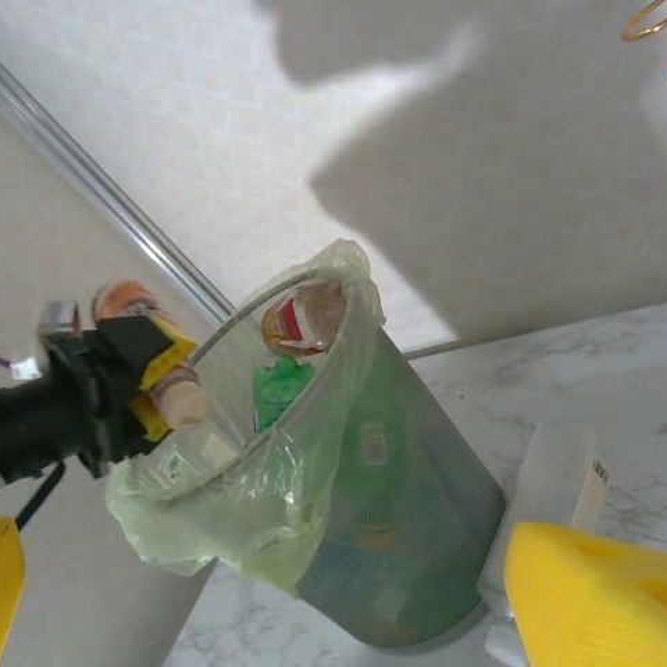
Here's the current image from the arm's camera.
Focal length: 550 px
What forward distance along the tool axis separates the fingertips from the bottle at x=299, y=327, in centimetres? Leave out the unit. 34.7
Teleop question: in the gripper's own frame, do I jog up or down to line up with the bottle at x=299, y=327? down
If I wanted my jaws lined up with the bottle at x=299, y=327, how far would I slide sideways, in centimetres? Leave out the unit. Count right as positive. 2.7
